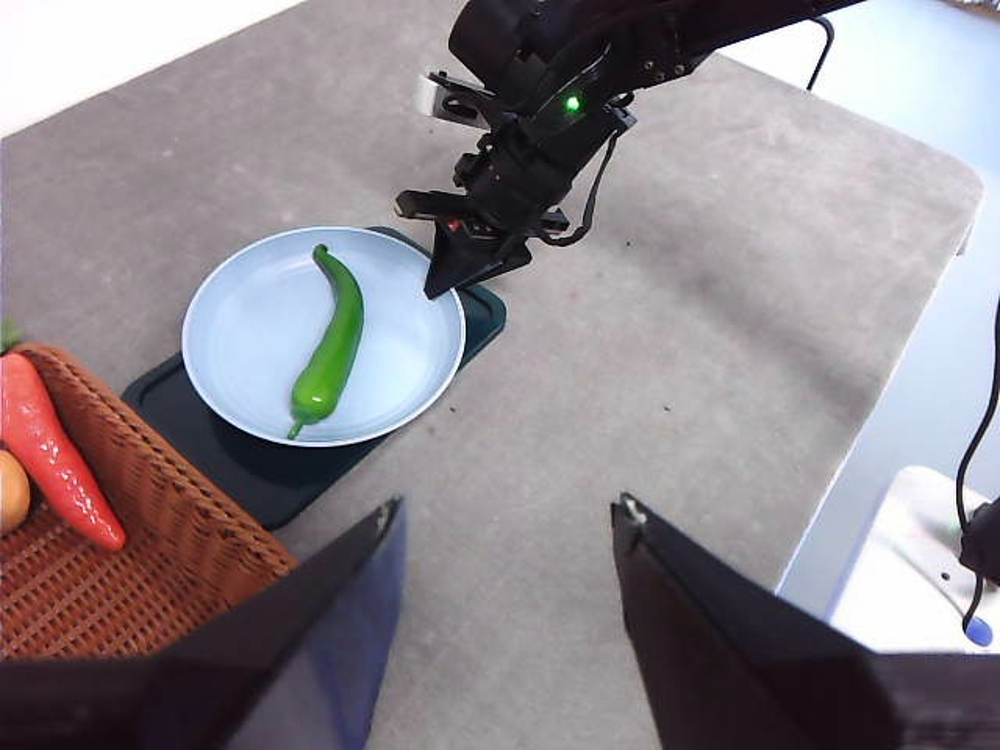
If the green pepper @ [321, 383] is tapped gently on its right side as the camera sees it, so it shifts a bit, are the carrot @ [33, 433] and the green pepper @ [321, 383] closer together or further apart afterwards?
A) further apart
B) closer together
B
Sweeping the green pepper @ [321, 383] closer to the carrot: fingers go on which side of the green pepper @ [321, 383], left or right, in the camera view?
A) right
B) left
A
